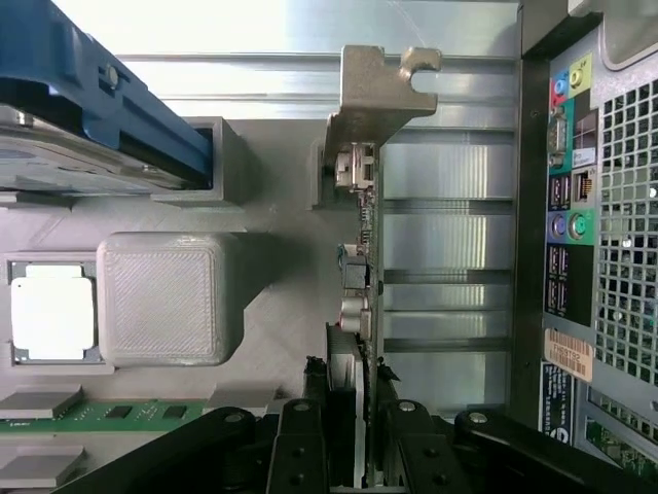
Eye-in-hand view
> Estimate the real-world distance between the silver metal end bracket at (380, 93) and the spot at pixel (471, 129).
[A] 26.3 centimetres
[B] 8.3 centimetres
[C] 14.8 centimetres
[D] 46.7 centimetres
C
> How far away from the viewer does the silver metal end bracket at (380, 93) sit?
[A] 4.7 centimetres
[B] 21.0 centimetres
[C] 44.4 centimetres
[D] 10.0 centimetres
D
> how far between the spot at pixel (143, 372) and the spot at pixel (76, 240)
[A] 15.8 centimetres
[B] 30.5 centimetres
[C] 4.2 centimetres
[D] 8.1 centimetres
D
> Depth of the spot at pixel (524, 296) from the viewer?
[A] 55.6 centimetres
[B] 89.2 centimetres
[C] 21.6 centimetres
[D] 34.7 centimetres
C
